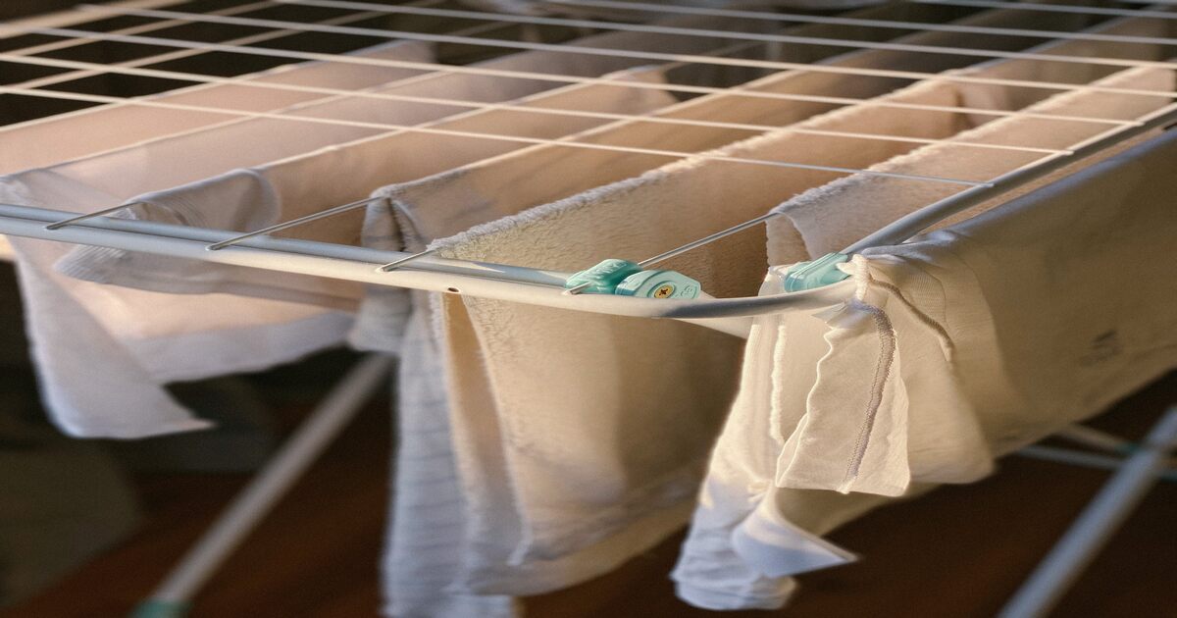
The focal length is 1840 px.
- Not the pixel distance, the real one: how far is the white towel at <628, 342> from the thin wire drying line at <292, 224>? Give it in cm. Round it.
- 19 centimeters
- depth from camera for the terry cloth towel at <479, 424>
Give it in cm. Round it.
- 89 centimeters
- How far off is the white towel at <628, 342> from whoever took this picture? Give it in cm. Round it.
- 86 centimeters
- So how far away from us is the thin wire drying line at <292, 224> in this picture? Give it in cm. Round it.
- 75 centimeters
